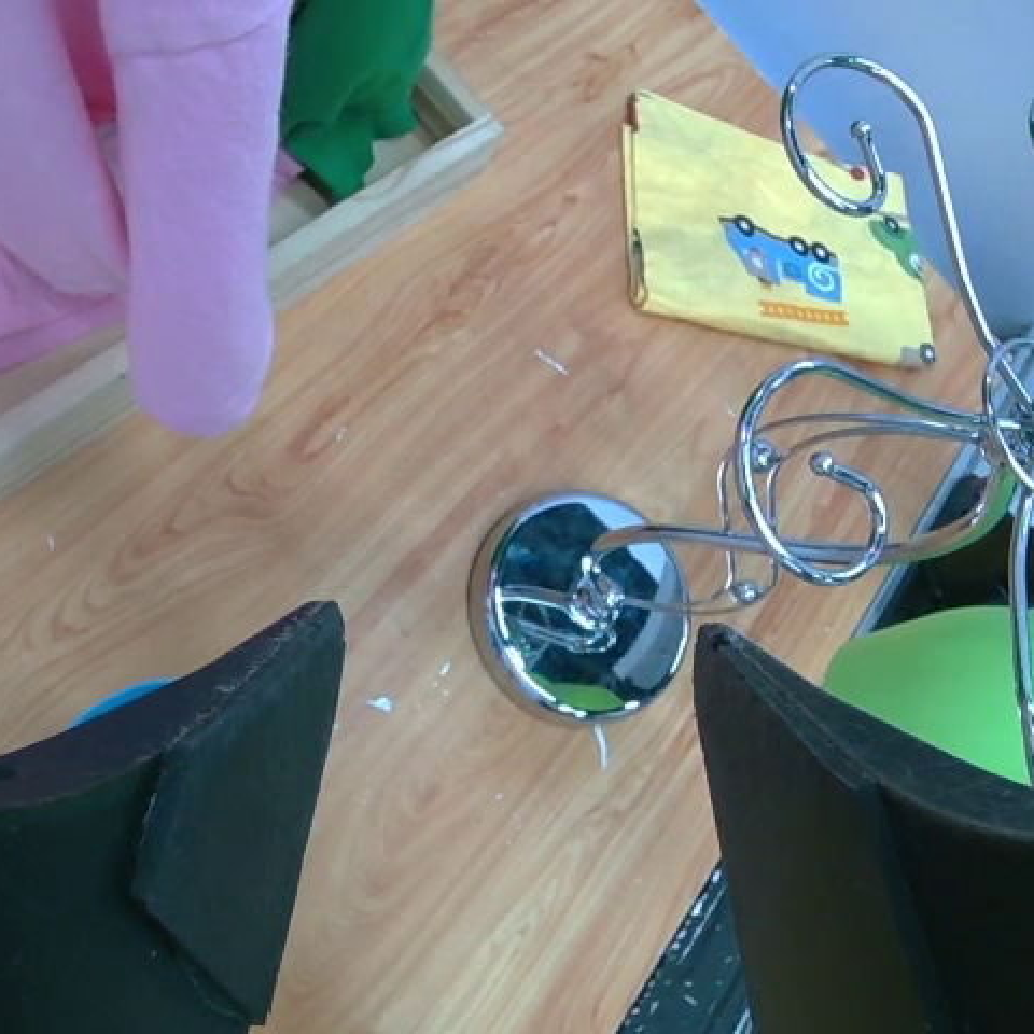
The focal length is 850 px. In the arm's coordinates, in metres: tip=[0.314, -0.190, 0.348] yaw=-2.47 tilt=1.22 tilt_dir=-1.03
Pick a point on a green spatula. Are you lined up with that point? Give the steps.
Green spatula: at (931, 677)
Spot straight below the gripper: (298, 739)
Error right in the image ≈ 0.212 m
Error up in the image ≈ 0.021 m
Image right, in the arm's axes = (cos(yaw), sin(yaw)) = (cos(-2.47), sin(-2.47)) = (-0.783, -0.622)
Image up, in the arm's axes = (-sin(yaw), cos(yaw)) = (0.622, -0.783)
Move = error right × image right + error up × image up = 0.212 × (-0.783, -0.622) + 0.021 × (0.622, -0.783) = (-0.153, -0.148) m
New position = tip + move = (0.314, -0.190) + (-0.153, -0.148) = (0.161, -0.338) m
Distance to move = √((-0.153)² + (-0.148)²) = 0.213 m
Lined up (within 0.02 m)? 0.213 ≥ 0.02, so no
